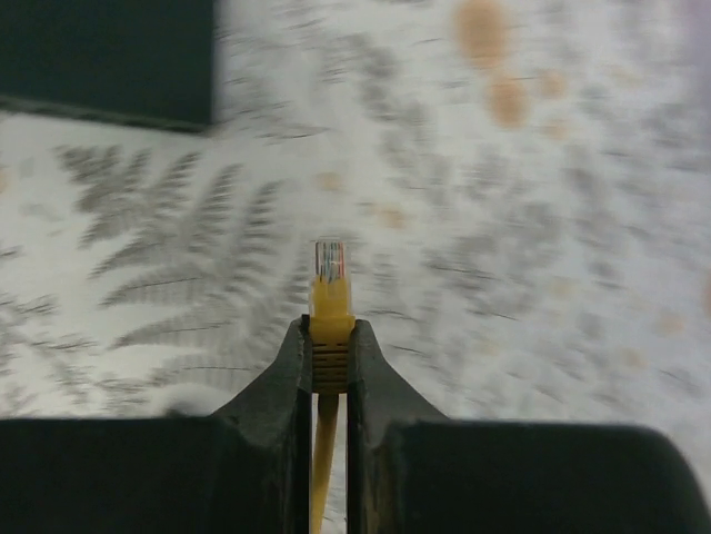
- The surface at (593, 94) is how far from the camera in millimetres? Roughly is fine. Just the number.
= 316
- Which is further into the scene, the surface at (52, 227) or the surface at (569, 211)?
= surface at (569, 211)
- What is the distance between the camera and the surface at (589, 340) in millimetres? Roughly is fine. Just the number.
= 326
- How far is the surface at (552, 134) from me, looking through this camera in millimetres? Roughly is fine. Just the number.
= 301
